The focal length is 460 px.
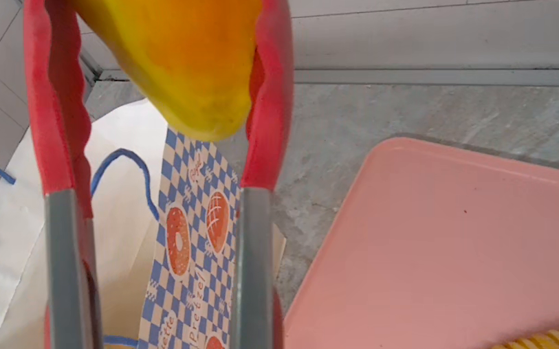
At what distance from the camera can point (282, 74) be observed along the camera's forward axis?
106 millimetres

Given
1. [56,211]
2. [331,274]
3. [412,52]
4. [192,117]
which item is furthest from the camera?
[412,52]

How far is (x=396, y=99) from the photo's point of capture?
619 mm

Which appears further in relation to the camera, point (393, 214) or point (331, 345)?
point (393, 214)

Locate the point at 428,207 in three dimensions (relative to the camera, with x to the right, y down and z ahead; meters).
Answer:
(0.147, 0.035, 0.535)

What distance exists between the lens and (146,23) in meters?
0.108

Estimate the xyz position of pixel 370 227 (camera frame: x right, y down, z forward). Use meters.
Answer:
(0.093, 0.057, 0.541)

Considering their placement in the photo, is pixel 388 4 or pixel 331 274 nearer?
pixel 331 274

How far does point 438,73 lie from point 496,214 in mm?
184

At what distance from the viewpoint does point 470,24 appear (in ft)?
1.899

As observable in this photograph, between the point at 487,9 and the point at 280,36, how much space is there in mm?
509

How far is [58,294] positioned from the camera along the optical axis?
7.5 centimetres

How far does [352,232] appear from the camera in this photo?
54.5cm

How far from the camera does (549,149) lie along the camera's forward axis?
0.537 metres

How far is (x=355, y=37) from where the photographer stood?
0.637 m

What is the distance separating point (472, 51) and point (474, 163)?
0.445 ft

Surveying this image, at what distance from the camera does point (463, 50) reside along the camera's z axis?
609 mm

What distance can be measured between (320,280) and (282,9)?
0.439 metres

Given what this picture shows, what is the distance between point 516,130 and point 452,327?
0.209 m

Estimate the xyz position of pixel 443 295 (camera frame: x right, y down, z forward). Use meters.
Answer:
(0.151, 0.111, 0.489)

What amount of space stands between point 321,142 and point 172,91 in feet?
1.672

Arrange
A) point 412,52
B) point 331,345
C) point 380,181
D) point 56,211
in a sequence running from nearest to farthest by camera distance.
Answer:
point 56,211, point 331,345, point 380,181, point 412,52

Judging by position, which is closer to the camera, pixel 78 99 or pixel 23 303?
pixel 78 99
